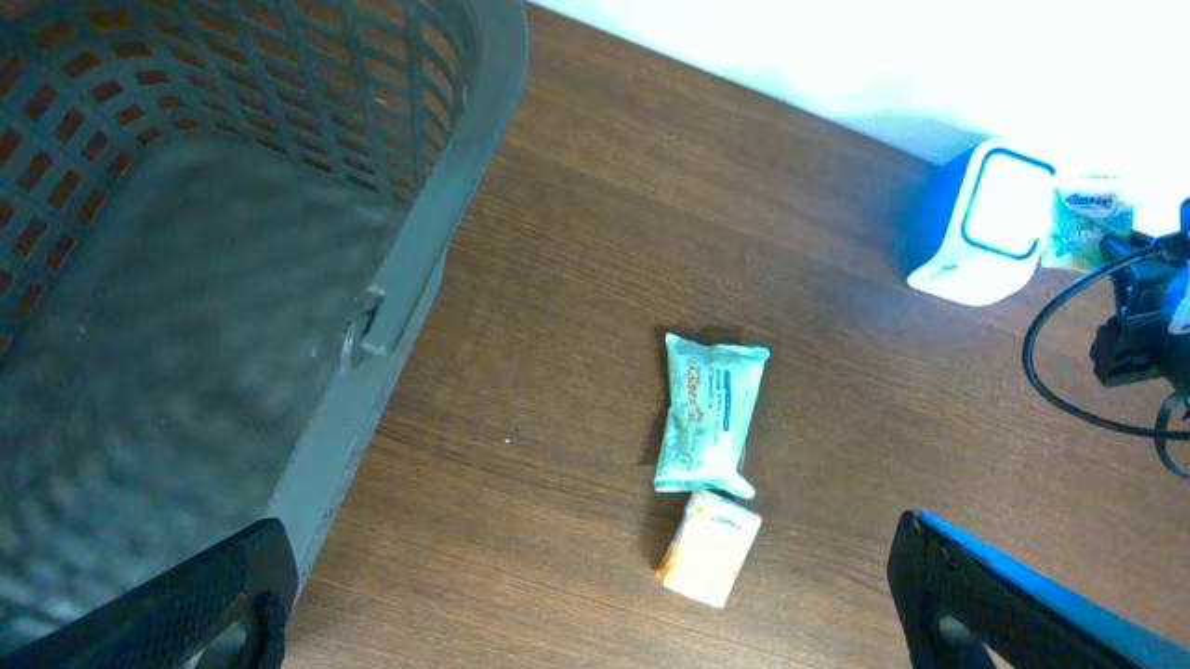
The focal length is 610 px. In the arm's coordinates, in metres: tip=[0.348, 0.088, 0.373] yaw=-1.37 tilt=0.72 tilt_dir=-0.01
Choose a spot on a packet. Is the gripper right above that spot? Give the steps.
Packet: at (716, 372)
Spot straight below the gripper: (505, 501)
Gap right in the picture ~ 0.164 m
Gap up in the picture ~ 0.101 m
Picture right, in the arm's axes = (cos(yaw), sin(yaw)) = (cos(-1.37), sin(-1.37)) = (0.199, -0.980)
Picture up, in the arm's axes = (-sin(yaw), cos(yaw)) = (0.980, 0.199)
Move = gap right * picture right + gap up * picture up = 0.164 * (0.199, -0.980) + 0.101 * (0.980, 0.199) = (0.132, -0.141) m
New position = tip + move = (0.348, 0.088) + (0.132, -0.141) = (0.480, -0.053) m
Length of the move = sqrt(0.132**2 + (-0.141)**2) = 0.193 m
Lined up (within 0.02 m)? 0.193 >= 0.02, so no
